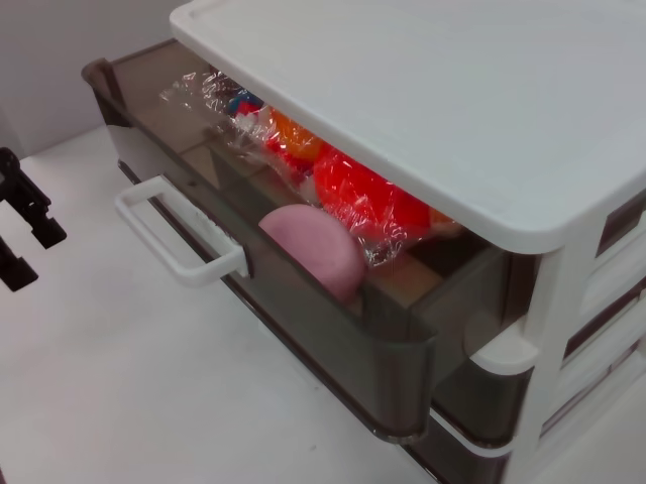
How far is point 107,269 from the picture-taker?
689 mm

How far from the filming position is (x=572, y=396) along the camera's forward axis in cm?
42.3

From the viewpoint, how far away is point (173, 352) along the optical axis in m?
0.598

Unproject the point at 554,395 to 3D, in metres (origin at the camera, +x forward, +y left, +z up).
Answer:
(0.390, -0.153, -0.099)

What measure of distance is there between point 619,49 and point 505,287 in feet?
0.553

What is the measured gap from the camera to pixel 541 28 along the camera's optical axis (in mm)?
393

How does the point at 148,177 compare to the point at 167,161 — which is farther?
the point at 148,177

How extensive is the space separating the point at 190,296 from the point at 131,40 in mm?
437

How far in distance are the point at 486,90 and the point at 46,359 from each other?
0.478 m

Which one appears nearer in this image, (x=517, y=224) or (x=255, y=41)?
(x=517, y=224)

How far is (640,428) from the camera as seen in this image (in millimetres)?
506

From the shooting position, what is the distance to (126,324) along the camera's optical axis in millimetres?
630

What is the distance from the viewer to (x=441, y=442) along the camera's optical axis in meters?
0.433

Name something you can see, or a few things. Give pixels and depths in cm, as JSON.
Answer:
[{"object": "peach", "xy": [312, 251], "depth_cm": 35.7}]

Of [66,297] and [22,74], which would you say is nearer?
[66,297]

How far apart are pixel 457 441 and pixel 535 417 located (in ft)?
0.170

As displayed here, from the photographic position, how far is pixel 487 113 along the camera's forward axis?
336 mm

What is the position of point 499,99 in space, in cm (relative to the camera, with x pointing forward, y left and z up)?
(34.4, -10.5, 7.5)
